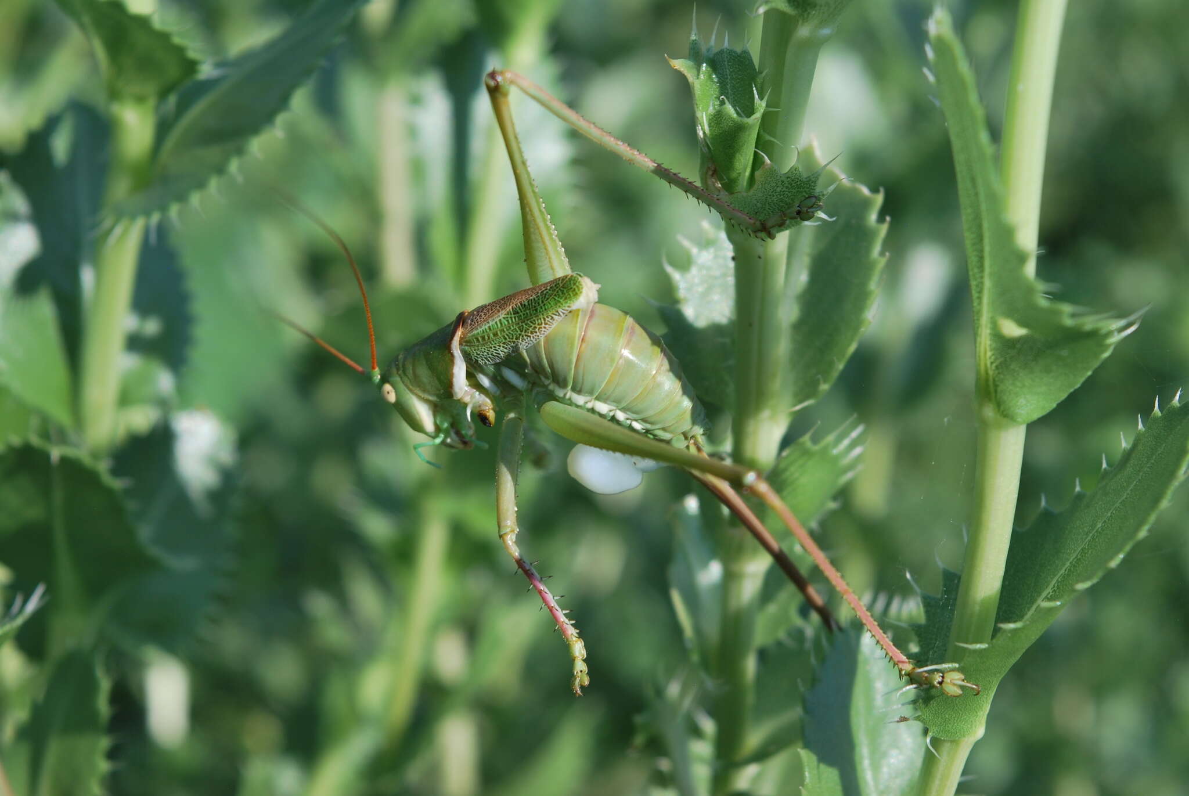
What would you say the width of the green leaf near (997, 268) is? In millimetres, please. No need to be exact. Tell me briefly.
14mm, roughly.
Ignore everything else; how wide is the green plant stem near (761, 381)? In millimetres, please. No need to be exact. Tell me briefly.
It's about 5mm across.
